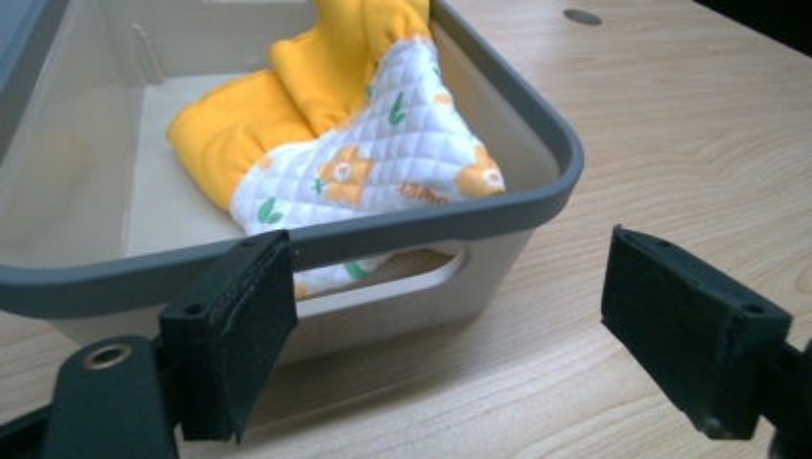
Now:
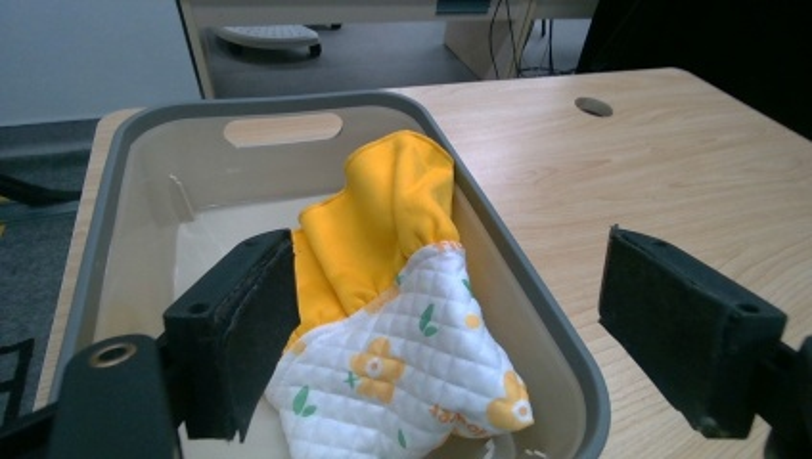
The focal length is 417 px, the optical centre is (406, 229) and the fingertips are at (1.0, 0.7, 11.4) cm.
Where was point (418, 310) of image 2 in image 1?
[387, 106]
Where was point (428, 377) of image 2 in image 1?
[396, 161]
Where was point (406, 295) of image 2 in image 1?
[377, 101]
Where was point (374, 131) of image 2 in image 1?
out of view
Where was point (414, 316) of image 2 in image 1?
[384, 114]
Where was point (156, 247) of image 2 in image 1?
[120, 102]
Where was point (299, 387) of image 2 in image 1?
[265, 199]
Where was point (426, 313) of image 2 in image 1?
[395, 105]
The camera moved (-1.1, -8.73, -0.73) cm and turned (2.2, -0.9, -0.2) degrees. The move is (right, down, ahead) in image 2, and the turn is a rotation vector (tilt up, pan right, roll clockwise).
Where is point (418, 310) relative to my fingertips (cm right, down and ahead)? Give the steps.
Same point in image 1: (387, 106)
Lens distortion: small
Without the rotation = (387, 106) rotated by (-2.2, 0.9, 0.2) degrees = (394, 123)
Disparity in y = 123 - 310 = -187 px
Pixels from centre = 123 - 229 = -106 px
Depth = (focal length * move down - pixels from centre * move ahead) / disparity = (417 * (-8.73) - (-106) * (-0.73)) / (-187) = (-3640.41 - 77.38) / (-187) = -3717.79 / (-187) = 19.9 cm
Right of the camera = (x - centre x) * depth / focal length = (418 - 406) * 19.9 / 417 = 0.6 cm
Down from the camera = (y - centre y) * depth / focal length = (310 - 229) * 19.9 / 417 = 3.9 cm
Offset = (right, down, depth) - fingertips = (0.6, 3.9, 19.9) - (1.0, 0.7, 11.4) = (-0.4, 3.2, 8.5) cm
Between the fingers? no
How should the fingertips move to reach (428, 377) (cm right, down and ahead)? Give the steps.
Same point in image 1: (396, 161)
Lens distortion: small
Without the rotation = (396, 161) rotated by (-2.2, 0.9, 0.2) degrees = (403, 177)
Disparity in y = 177 - 377 = -200 px
Pixels from centre = 177 - 229 = -52 px
Depth = (focal length * move down - pixels from centre * move ahead) / disparity = (417 * (-8.73) - (-52) * (-0.73)) / (-200) = (-3640.41 - 37.96) / (-200) = -3678.37 / (-200) = 18.4 cm
Right of the camera = (x - centre x) * depth / focal length = (428 - 406) * 18.4 / 417 = 1.0 cm
Down from the camera = (y - centre y) * depth / focal length = (377 - 229) * 18.4 / 417 = 6.5 cm
Offset = (right, down, depth) - fingertips = (1.0, 6.5, 18.4) - (1.0, 0.7, 11.4) = (0.0, 5.8, 7.0) cm
Between the fingers? no
